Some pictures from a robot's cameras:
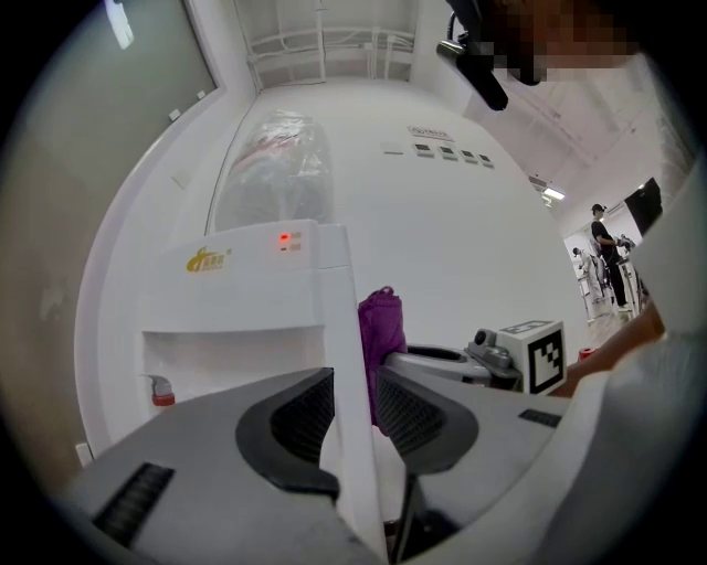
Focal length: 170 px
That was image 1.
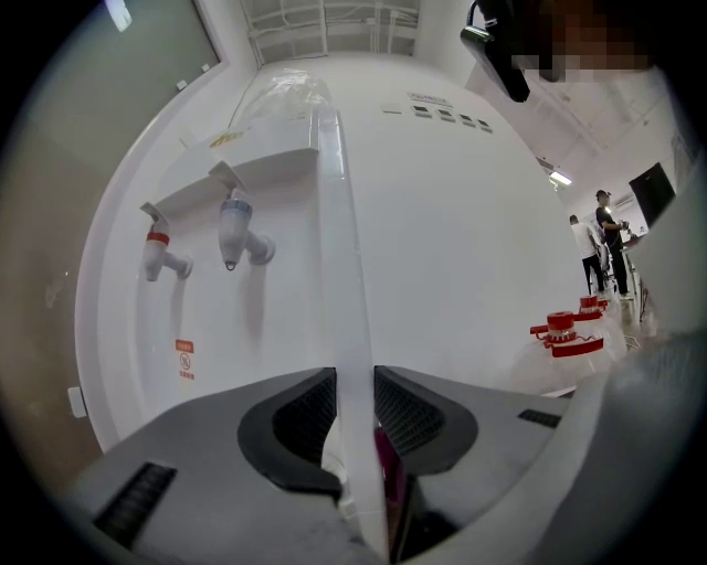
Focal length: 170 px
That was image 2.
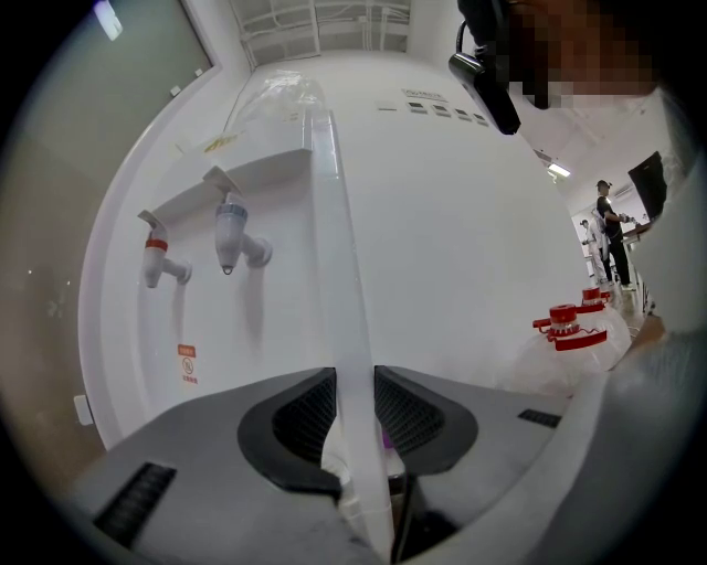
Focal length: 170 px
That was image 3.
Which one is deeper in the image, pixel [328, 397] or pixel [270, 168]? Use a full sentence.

Ranking pixel [270, 168] and pixel [328, 397] by depth, the farther comes out as pixel [270, 168].

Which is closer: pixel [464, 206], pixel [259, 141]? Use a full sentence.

Out of pixel [464, 206] and pixel [259, 141], closest to the camera is pixel [259, 141].

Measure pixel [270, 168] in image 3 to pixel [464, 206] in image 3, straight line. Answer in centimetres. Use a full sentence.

The real-world distance between pixel [270, 168] in image 3 and pixel [464, 206] in image 3 is approximately 23 centimeters.

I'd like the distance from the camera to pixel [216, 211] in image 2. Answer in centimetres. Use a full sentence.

Pixel [216, 211] in image 2 lies at roughly 16 centimeters from the camera.

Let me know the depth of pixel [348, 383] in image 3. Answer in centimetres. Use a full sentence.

The z-distance from the camera to pixel [348, 383] in image 3 is 11 centimeters.

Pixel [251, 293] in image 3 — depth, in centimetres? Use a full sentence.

The distance between the lens and pixel [251, 293] in image 3 is 15 centimeters.

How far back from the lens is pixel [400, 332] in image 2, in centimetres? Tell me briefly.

The camera depth at pixel [400, 332] in image 2 is 16 centimeters.

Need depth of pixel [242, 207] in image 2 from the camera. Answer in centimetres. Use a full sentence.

The estimated depth of pixel [242, 207] in image 2 from the camera is 11 centimeters.

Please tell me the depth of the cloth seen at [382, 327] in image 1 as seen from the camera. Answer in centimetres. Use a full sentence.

Seen from the camera, the cloth seen at [382, 327] in image 1 lies at a depth of 16 centimeters.

